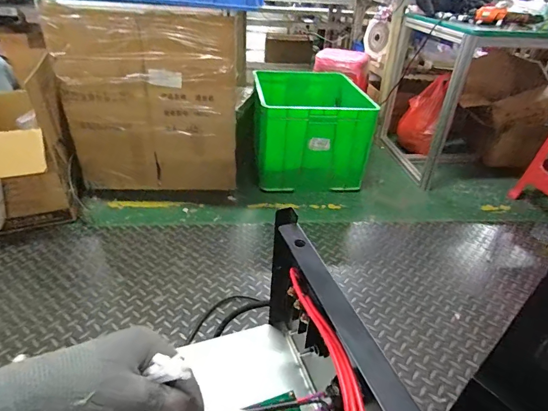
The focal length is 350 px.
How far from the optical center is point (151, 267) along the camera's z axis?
45.38 inches

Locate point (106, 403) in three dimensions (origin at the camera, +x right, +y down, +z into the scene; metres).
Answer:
(-0.108, 0.127, 0.228)

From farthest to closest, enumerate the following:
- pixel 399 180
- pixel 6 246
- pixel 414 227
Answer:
1. pixel 399 180
2. pixel 414 227
3. pixel 6 246

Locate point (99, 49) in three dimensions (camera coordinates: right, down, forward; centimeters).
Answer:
(-57.3, -51.1, 113.0)

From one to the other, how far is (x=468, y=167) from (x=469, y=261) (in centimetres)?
84.7

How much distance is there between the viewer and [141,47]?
1.138m

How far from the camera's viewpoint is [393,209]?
4.954 feet

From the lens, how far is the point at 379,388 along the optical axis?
0.247 m

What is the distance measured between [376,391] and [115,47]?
4.092ft

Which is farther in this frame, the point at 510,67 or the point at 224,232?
the point at 510,67

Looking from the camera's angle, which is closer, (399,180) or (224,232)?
(224,232)

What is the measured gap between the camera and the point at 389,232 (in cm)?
137.7

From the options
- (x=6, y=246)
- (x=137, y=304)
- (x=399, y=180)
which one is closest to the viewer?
(x=137, y=304)

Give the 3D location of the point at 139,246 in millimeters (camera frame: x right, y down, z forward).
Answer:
(-473, 143, 1232)

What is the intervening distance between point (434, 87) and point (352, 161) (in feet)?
2.333

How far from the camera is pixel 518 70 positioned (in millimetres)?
1816

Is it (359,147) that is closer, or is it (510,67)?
(359,147)

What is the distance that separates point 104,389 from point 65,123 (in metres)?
1.335

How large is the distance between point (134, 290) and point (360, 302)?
2.267 feet

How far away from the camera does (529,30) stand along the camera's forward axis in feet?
4.344

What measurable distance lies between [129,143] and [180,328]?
2.490 ft

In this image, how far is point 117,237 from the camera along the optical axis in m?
1.263

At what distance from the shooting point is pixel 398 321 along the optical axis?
1.027m
